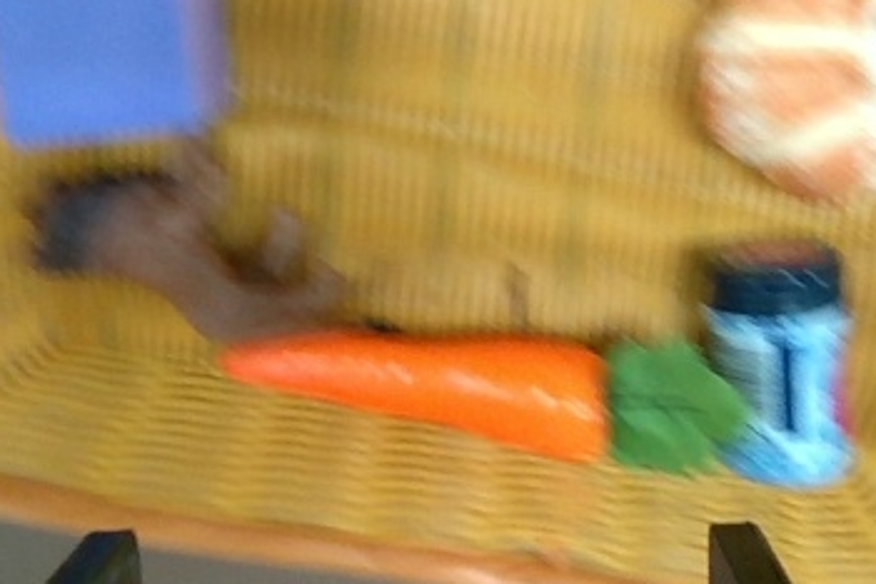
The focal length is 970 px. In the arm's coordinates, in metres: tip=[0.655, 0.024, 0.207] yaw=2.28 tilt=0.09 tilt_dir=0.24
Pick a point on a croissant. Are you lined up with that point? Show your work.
Croissant: pixel (799, 98)
Going straight down, the gripper lands at: (481, 239)
Gap right in the image ≈ 0.104 m
Gap up in the image ≈ 0.058 m
Image right, in the arm's axes = (cos(yaw), sin(yaw)) = (cos(2.28), sin(2.28)) = (-0.651, 0.759)
Image up, in the arm's axes = (-sin(yaw), cos(yaw)) = (-0.759, -0.651)
Move = gap right × image right + gap up × image up = 0.104 × (-0.651, 0.759) + 0.058 × (-0.759, -0.651) = (-0.112, 0.041) m
Goal = tip + move = (0.655, 0.024) + (-0.112, 0.041) = (0.543, 0.065) m
Length of the move = √((-0.112)² + 0.041²) = 0.119 m
Lined up (within 0.02 m)? 0.119 ≥ 0.02, so no
